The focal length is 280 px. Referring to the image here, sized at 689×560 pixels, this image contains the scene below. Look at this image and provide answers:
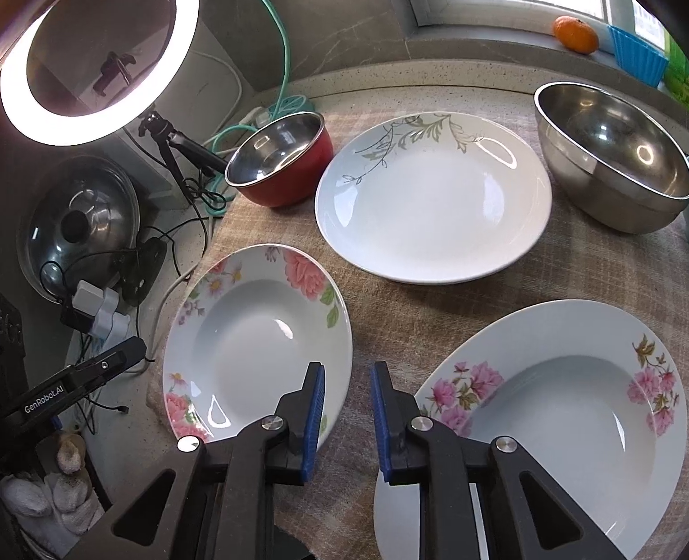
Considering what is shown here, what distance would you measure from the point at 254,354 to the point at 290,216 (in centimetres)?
13.3

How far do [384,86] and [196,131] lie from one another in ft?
1.160

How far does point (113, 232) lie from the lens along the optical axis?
0.419 m

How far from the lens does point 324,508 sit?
0.137m

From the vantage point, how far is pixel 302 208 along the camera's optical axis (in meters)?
0.260

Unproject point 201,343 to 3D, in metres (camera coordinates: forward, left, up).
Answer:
(0.218, 0.127, -0.055)

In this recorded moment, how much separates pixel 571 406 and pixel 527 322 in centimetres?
5.8

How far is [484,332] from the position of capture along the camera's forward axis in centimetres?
12.8

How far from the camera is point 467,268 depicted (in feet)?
0.508

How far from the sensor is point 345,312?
0.157 m

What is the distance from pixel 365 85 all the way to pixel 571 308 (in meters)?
0.474

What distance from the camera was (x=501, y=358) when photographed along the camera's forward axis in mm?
122

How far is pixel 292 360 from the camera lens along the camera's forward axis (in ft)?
0.636

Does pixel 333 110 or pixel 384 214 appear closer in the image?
pixel 384 214

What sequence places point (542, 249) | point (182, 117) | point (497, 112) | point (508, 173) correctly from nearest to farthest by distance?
point (542, 249)
point (508, 173)
point (497, 112)
point (182, 117)

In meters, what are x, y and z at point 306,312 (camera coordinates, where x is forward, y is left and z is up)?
(0.188, 0.026, -0.022)

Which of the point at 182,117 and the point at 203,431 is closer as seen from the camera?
the point at 203,431

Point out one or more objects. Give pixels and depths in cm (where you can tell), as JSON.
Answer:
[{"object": "plaid cloth", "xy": [390, 309], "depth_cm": 18.5}, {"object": "steel bowl", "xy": [615, 165]}, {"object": "red bowl", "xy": [282, 165]}, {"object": "pink-flower soup plate", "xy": [552, 418], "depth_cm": 10.5}, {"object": "leaf-print plate", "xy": [431, 210], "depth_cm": 20.4}]
